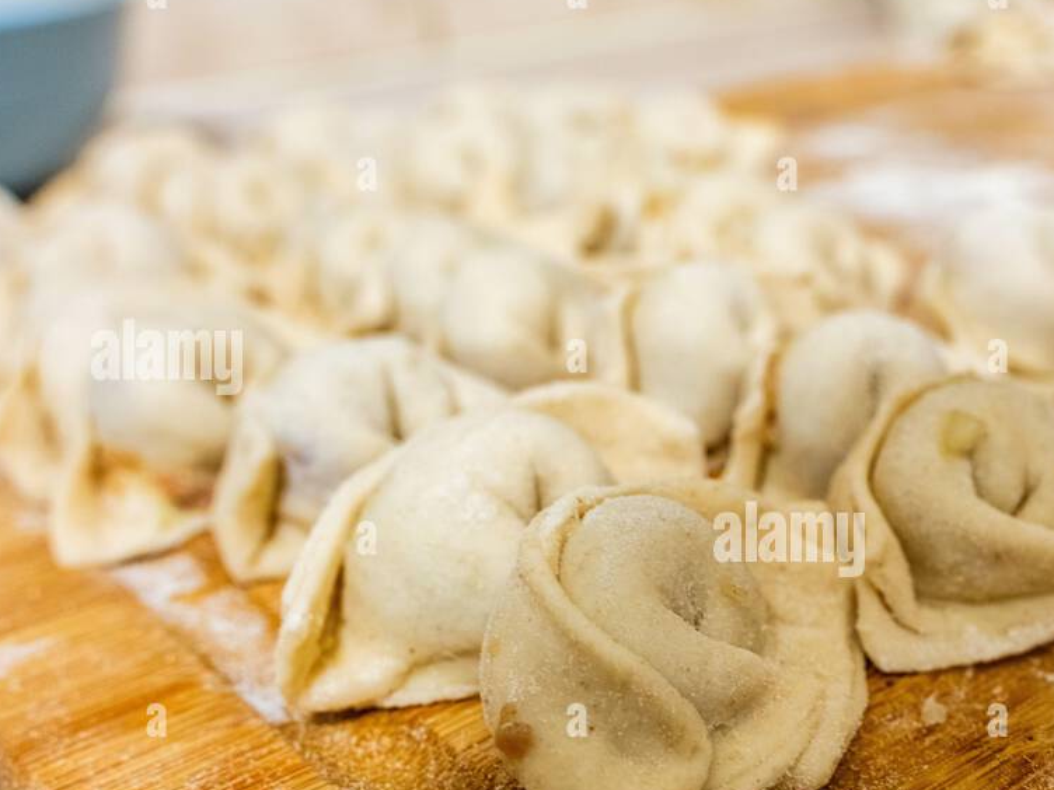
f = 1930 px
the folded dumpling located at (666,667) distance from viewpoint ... 0.221 meters
